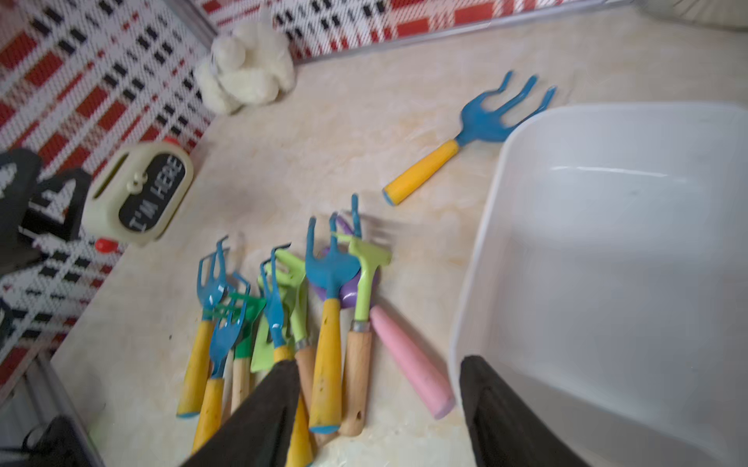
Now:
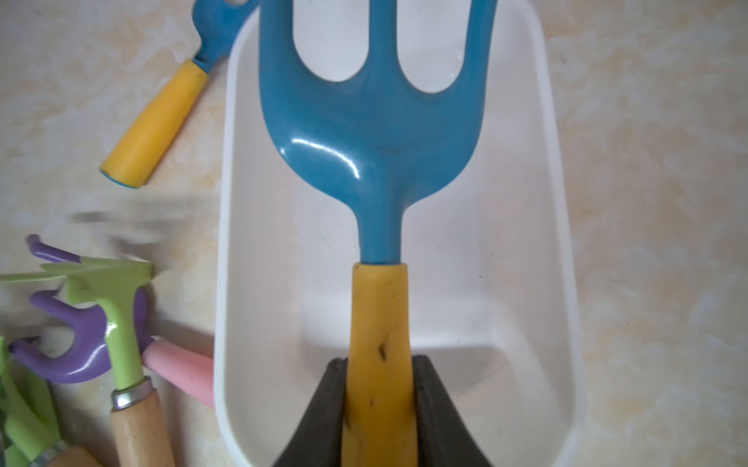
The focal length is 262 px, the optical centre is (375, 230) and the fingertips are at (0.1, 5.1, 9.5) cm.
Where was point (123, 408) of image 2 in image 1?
[356, 332]
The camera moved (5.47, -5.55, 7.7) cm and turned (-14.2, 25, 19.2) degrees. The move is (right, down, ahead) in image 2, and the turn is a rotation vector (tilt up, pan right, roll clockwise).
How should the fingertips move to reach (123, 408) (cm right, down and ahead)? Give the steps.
Match in image 1: (356, 332)
Lens distortion: small
With the camera's turn undone = (356, 332) rotated by (14.2, -25, -19.2) degrees = (264, 290)
Shift in x = 264 - 123 = 141 px
Pixels from centre = 264 - 375 = -111 px
Depth = (focal length * move right - pixels from centre * move ahead) / shift = (262 * 5.47 - (-111) * 7.7) / 141 = (1433.14 - (-854.7)) / 141 = 2287.84 / 141 = 16.2 cm
Right of the camera ≈ -15.6 cm
Down from the camera ≈ 10.3 cm
Offset = (right, down, depth) - fingertips = (-15.6, 10.3, 16.2) - (0.1, 5.1, 9.5) = (-15.7, 5.2, 6.7) cm
Between the fingers? no
